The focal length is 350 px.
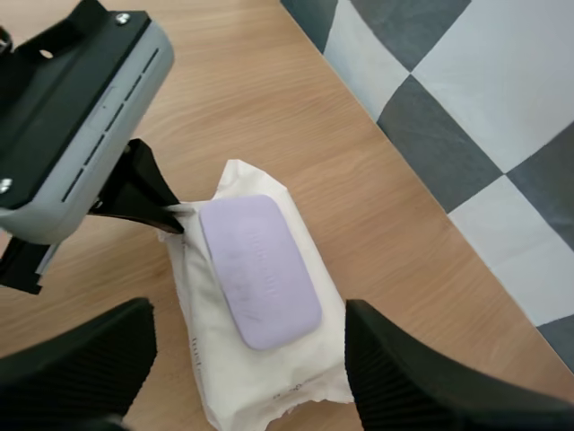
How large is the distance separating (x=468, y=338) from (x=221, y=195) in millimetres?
289

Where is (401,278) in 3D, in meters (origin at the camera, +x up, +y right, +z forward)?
(-0.063, 0.119, 0.368)

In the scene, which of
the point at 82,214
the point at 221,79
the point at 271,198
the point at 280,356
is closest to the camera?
the point at 82,214

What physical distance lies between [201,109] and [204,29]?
0.470ft

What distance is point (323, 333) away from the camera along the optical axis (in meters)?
0.253

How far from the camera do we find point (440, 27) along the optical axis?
367mm

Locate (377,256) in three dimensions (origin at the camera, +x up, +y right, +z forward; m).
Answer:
(-0.040, 0.094, 0.373)

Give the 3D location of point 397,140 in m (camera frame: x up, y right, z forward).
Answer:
(0.102, 0.141, 0.451)

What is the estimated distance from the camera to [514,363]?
35.8 cm

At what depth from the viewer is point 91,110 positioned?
0.469ft

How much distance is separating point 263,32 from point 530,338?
1.677 ft

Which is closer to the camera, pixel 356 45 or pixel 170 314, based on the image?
pixel 170 314

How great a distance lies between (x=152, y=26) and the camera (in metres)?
0.158

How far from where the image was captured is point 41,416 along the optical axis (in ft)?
0.218

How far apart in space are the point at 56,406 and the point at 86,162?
102 mm

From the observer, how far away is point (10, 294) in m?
0.268

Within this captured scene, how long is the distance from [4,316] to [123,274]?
8.6 centimetres

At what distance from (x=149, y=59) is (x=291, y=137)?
0.267m

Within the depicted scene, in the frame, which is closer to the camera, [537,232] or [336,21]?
[537,232]

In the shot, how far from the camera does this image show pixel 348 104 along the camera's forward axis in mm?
470

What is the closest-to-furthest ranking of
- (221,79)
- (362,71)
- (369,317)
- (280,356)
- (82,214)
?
(369,317), (82,214), (280,356), (221,79), (362,71)

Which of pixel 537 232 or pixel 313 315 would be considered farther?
pixel 537 232

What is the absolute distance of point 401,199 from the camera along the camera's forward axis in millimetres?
418
